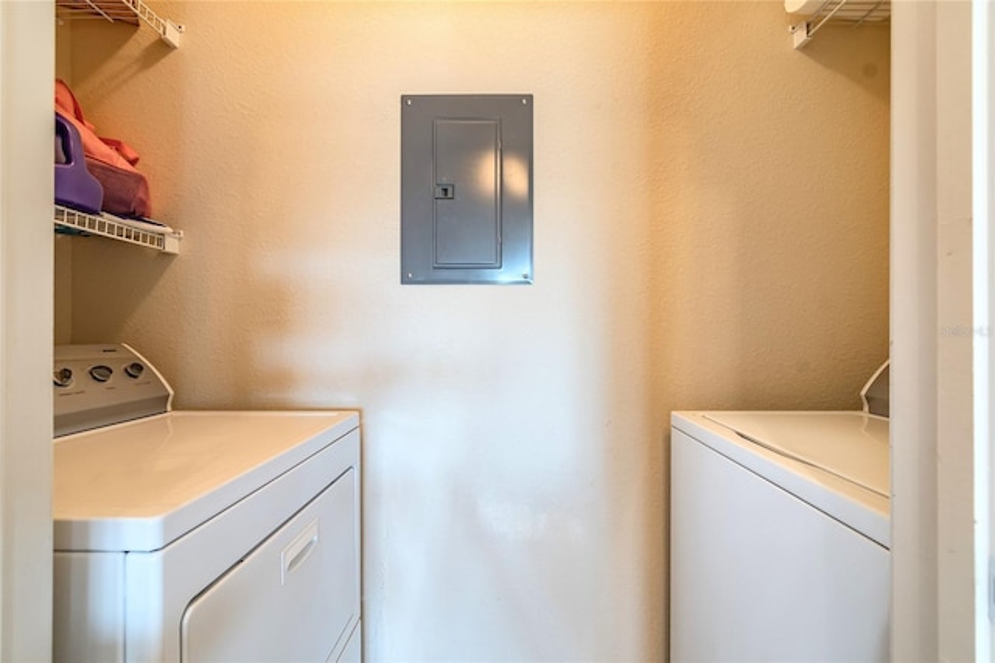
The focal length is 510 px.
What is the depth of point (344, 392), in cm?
140.8
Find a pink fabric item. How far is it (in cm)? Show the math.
Position in the image: (108, 162)
Edge pixels: (56, 80), (145, 215)
Size in the image = sqrt((145 - 56)**2 + (215 - 80)**2) = 162 px
Actual size ~ 38.8 cm
Depth = focal length * actual size / size in the image = 510 * 38.8 / 162 = 122.1 cm
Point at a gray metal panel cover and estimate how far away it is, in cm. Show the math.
Position in the image: (467, 189)
Edge pixels: (465, 282), (467, 95)
Size in the image = sqrt((467 - 465)**2 + (282 - 95)**2) = 187 px
Actual size ~ 51.0 cm
Depth = focal length * actual size / size in the image = 510 * 51.0 / 187 = 139.1 cm
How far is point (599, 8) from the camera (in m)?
1.384
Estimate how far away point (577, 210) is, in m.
1.401
